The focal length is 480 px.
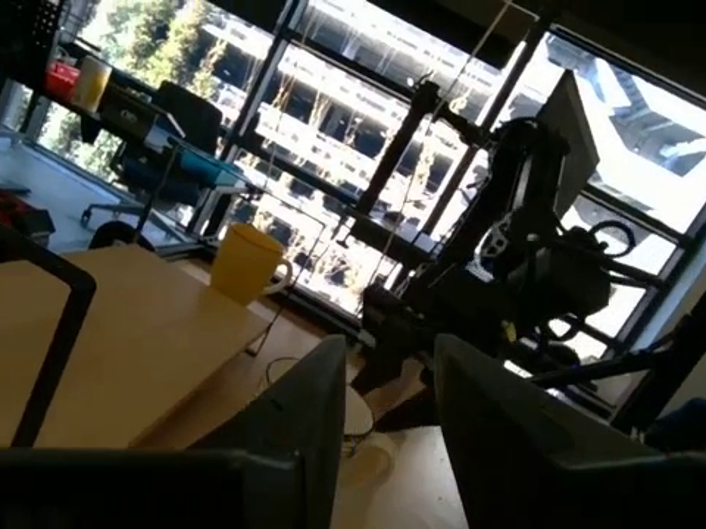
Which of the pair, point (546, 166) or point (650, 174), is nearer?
point (546, 166)

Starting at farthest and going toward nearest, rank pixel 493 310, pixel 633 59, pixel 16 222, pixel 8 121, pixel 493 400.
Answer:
pixel 8 121 → pixel 633 59 → pixel 16 222 → pixel 493 310 → pixel 493 400

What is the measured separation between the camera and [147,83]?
10.957ft

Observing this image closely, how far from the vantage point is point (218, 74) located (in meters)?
3.276

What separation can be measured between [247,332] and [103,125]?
6.445ft

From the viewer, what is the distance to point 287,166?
3.320 meters

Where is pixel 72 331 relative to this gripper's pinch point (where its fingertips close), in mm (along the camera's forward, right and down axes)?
(46, -101, 2)

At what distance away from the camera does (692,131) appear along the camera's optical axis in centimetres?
300.8

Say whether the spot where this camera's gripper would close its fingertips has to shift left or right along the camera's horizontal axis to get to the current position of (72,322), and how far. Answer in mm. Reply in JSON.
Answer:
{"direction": "left", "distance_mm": 100}

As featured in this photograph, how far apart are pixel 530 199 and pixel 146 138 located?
75.84 inches

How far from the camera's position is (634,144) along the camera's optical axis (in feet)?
10.073

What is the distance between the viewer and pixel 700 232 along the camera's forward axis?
10.112 feet

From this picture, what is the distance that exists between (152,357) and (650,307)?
3.569 meters

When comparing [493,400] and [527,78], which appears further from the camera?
[527,78]

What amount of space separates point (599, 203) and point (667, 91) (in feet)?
2.539

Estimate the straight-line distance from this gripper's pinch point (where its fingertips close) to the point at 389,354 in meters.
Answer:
0.311

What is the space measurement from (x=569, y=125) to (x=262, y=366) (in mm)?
995

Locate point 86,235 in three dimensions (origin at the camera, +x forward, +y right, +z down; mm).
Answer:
(2758, -1573, -168)

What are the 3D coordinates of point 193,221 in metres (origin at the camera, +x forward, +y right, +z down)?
(3.117, -1.054, -0.285)

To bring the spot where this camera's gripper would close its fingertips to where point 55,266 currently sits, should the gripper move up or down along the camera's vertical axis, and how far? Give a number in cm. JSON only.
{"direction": "up", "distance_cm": 2.0}

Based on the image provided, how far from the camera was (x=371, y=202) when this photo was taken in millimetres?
1360

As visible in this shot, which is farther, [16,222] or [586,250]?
[16,222]

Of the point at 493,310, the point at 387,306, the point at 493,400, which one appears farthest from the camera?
the point at 387,306

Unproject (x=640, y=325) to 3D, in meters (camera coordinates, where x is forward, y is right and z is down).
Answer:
(3.218, 1.935, 0.412)

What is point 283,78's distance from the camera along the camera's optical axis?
3243 millimetres

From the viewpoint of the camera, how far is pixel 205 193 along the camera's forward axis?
93.32 inches

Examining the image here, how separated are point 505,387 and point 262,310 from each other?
66.3cm
